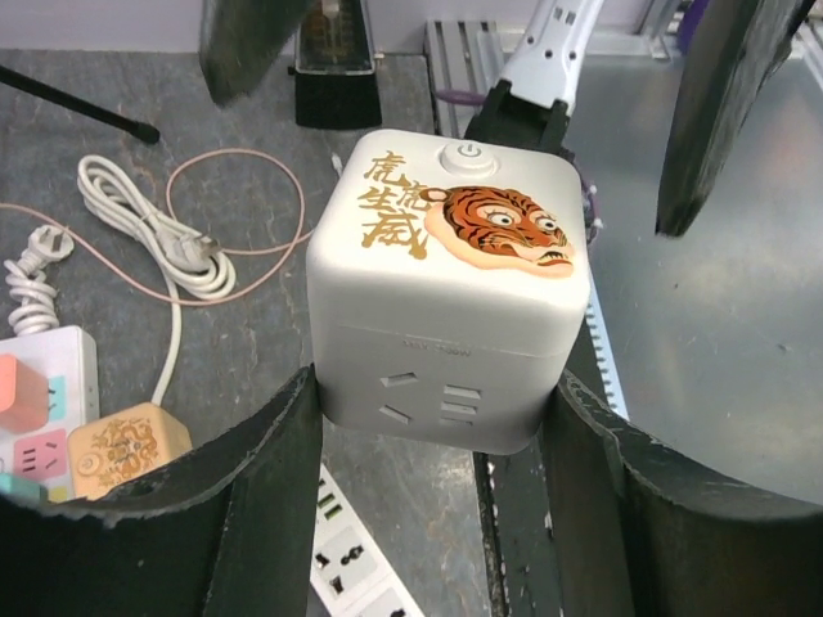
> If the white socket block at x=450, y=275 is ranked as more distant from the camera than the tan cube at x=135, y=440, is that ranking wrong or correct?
wrong
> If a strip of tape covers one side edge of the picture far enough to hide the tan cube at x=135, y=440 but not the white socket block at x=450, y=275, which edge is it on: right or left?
left
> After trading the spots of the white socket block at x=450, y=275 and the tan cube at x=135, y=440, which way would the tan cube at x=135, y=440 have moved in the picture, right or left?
right
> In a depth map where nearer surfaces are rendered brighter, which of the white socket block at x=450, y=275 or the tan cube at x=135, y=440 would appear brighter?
the white socket block
